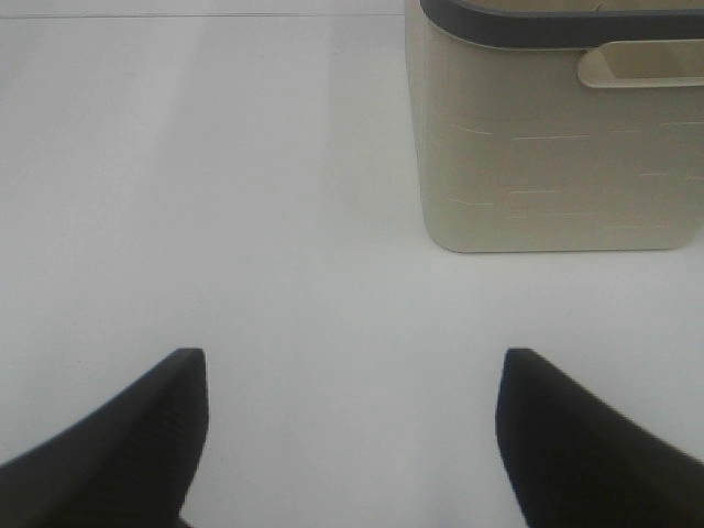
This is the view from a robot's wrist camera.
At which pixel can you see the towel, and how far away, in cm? Towel not found.
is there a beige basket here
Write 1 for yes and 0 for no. 1
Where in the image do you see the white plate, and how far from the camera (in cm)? Not visible.
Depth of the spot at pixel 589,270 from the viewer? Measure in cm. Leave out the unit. 42.9
